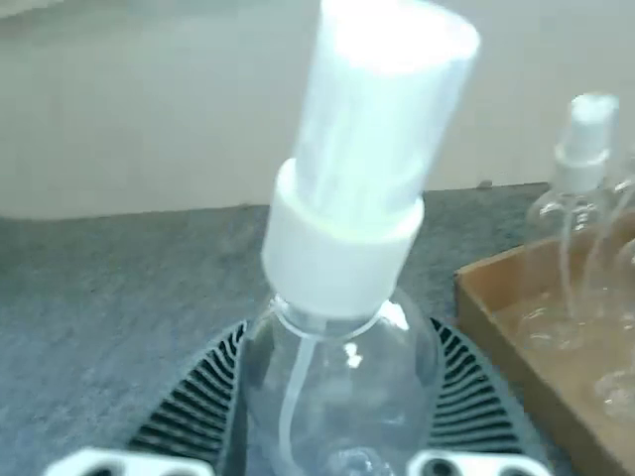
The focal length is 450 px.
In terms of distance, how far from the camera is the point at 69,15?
454 millimetres

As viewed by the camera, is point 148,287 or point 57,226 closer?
point 148,287

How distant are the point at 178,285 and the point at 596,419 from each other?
1.140 ft

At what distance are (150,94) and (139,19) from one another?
0.073 metres

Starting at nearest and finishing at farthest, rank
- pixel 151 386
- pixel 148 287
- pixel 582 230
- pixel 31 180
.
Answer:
pixel 582 230
pixel 151 386
pixel 148 287
pixel 31 180

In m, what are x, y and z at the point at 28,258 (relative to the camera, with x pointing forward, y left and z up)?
(0.550, 0.368, -0.024)

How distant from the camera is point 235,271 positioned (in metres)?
0.425

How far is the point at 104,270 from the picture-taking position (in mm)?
482

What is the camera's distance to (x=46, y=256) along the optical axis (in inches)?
21.36

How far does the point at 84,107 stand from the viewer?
50.8 cm

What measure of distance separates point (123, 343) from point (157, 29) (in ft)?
0.982

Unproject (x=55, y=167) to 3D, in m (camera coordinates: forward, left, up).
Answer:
(0.566, 0.345, 0.090)

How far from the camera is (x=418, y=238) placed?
40.4 cm

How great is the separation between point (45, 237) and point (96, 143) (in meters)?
0.160

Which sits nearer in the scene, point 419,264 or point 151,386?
point 151,386

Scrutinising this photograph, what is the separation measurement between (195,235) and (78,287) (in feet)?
0.418

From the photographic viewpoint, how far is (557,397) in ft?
0.658

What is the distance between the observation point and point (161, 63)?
45.7 centimetres

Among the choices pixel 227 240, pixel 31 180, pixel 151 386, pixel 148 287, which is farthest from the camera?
pixel 31 180

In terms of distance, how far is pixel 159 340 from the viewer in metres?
0.362

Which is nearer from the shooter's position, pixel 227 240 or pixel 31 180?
pixel 227 240

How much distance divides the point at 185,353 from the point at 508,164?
1.081 feet

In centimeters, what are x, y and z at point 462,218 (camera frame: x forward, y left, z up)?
(41.5, -12.4, 1.8)
